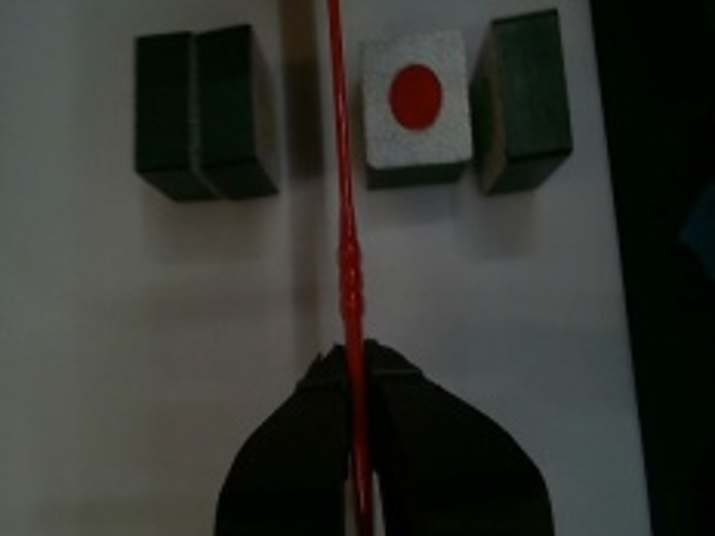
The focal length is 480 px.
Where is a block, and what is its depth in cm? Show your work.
Location: (417, 103)
Endpoints: (365, 113), (466, 105)
Size in the image = sqrt((466 - 365)^2 + (113 - 105)^2) = 101 px
True size ≈ 3.5 cm
Distance from the camera = focal length * true size / size in the image = 480 * 3.5 / 101 = 16.6 cm
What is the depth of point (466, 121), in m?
0.16
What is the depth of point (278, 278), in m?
0.19
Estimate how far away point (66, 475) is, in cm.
19.6
